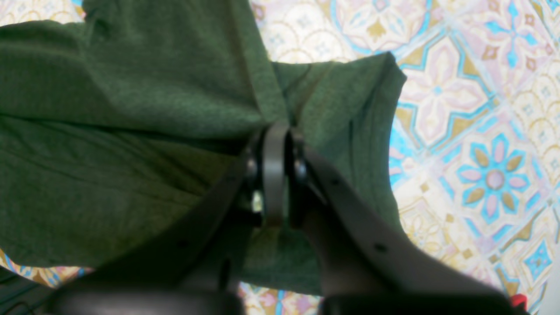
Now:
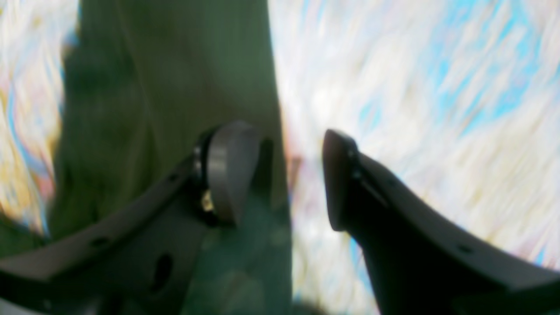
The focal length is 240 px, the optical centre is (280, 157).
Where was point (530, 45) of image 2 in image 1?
out of view
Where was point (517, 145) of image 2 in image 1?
out of view
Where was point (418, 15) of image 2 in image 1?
out of view
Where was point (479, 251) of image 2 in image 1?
on the gripper
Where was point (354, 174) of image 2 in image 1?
on the gripper
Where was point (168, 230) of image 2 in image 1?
on the gripper
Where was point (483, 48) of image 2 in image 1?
out of view
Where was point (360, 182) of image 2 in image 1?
on the gripper
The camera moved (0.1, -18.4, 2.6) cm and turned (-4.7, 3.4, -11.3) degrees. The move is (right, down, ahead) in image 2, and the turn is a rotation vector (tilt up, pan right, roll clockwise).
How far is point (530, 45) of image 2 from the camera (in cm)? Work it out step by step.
Same point in image 1: out of view, so can't triangulate
Estimated depth ~ 16.9 cm
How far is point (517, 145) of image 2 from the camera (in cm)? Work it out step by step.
Same point in image 1: out of view, so can't triangulate
Estimated depth ~ 17.4 cm
